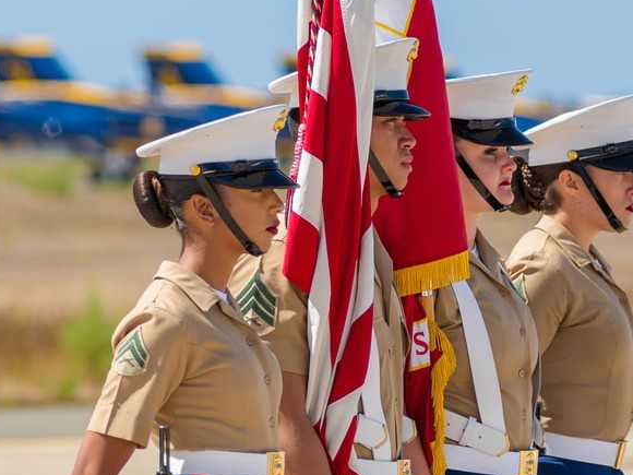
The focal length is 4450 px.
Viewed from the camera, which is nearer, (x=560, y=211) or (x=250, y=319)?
(x=250, y=319)

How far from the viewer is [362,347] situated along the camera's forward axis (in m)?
10.5

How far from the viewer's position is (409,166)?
11.1m

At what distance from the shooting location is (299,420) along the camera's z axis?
10008 millimetres

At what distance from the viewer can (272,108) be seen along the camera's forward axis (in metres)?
10.0

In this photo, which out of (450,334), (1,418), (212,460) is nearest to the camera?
(212,460)

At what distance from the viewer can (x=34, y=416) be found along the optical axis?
1338 inches

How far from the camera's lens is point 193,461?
30.9 ft

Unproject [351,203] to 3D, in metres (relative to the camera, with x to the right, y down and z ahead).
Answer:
(0.09, -0.08, 10.72)

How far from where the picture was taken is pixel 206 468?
9.44 meters

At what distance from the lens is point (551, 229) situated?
40.6 ft

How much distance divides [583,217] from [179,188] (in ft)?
9.82

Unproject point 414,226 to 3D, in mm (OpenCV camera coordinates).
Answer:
(245, -27, 11181)

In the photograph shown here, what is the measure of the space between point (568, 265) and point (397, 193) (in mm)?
1257

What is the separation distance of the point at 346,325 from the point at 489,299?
3.12 ft

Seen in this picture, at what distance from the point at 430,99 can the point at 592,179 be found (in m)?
1.12

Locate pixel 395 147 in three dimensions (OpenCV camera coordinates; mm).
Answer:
(196, -221, 11022)

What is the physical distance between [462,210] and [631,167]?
1195mm

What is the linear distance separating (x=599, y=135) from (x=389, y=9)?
92 cm

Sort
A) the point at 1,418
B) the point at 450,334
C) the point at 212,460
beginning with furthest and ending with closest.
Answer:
the point at 1,418
the point at 450,334
the point at 212,460

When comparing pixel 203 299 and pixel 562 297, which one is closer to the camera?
pixel 203 299

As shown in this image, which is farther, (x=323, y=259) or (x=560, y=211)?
(x=560, y=211)

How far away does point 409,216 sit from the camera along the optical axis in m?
11.2
